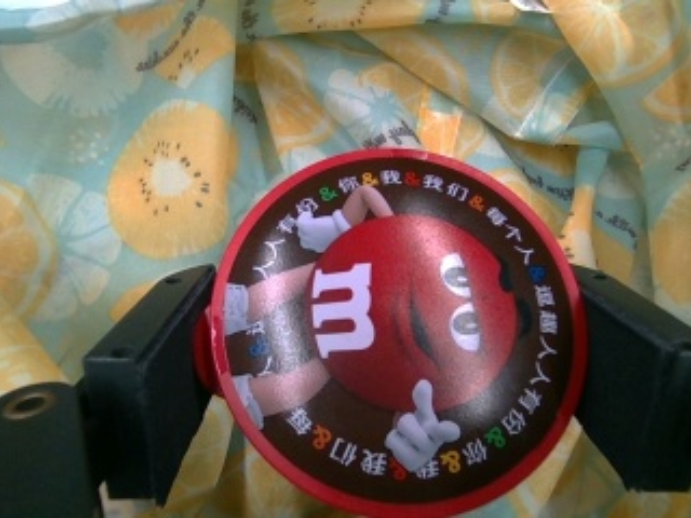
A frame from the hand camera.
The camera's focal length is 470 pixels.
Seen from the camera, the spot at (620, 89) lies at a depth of 0.143 metres.
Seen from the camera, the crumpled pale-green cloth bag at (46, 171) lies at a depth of 0.139 metres.
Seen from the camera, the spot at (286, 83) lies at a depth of 0.161 metres.
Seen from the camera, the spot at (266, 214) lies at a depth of 0.081 metres.
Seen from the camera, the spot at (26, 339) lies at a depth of 0.103 metres.
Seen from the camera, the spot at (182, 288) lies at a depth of 0.086 metres.
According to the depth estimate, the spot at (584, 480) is 0.136 metres from the camera.
